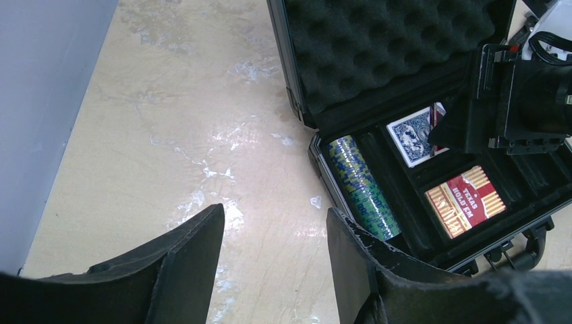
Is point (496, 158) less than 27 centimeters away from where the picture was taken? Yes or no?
No.

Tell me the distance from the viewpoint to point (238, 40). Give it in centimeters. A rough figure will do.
44 centimeters.

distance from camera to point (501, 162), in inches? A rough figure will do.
16 inches.

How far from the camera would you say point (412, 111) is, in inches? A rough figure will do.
16 inches.

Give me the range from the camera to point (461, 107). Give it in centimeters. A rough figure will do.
31 centimeters.

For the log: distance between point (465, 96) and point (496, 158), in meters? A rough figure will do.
0.17 meters.

